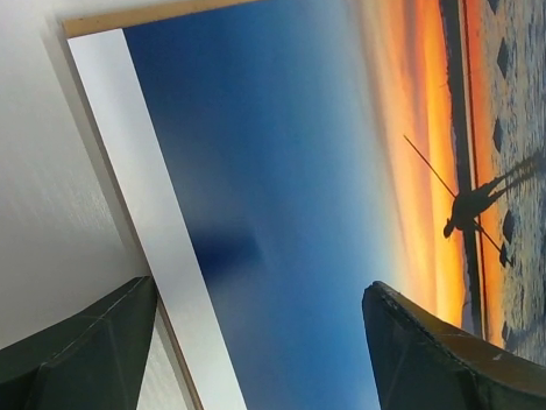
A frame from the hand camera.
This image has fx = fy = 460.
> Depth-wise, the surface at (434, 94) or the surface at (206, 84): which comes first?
surface at (206, 84)
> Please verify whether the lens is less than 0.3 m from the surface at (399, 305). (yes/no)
yes
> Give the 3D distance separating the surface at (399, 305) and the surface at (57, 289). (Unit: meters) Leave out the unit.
0.095
